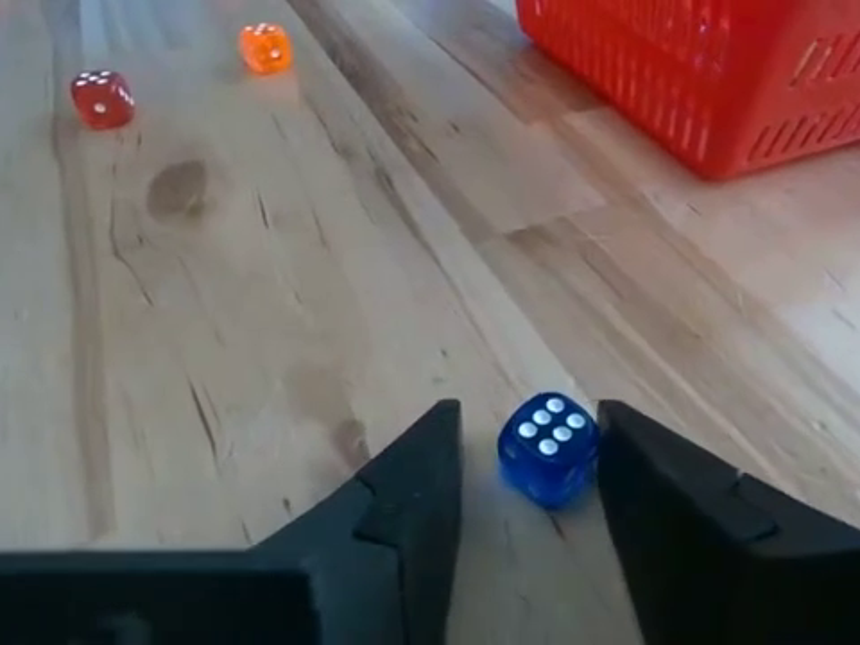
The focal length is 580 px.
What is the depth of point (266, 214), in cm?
13.5
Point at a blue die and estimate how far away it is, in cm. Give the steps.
Position in the image: (547, 441)
Opposite edges: (515, 485), (587, 413)
Apparent size = √((587 − 515)² + (485 − 413)²) = 102 px
Physical size ≈ 1.6 cm
Distance from the camera = focal length × physical size ÷ apparent size = 580 × 1.6 ÷ 102 = 9.1 cm
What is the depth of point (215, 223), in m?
0.132
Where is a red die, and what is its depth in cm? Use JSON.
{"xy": [101, 92], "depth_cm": 15.4}
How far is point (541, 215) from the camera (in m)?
0.139
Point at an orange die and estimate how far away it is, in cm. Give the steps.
Position in the image: (264, 43)
Opposite edges: (240, 52), (288, 44)
Apparent size = √((288 − 240)² + (52 − 44)²) = 49 px
Physical size ≈ 1.5 cm
Distance from the camera = focal length × physical size ÷ apparent size = 580 × 1.5 ÷ 49 = 17.8 cm
